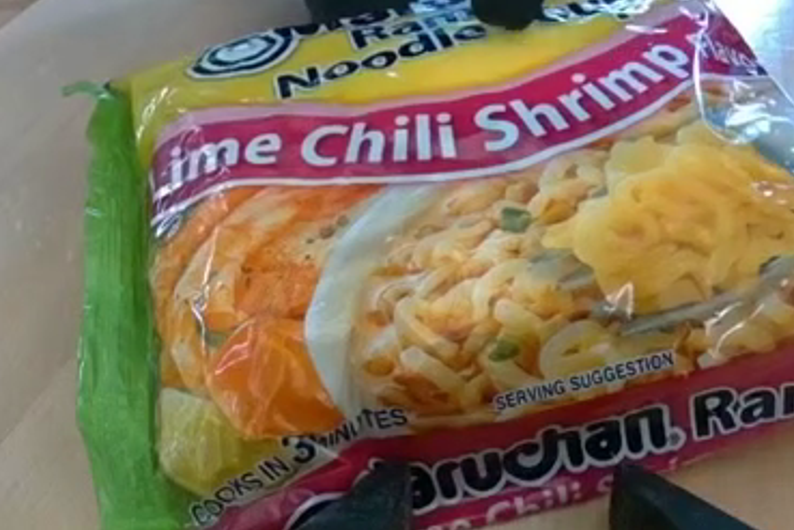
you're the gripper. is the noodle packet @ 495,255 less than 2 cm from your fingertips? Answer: No.
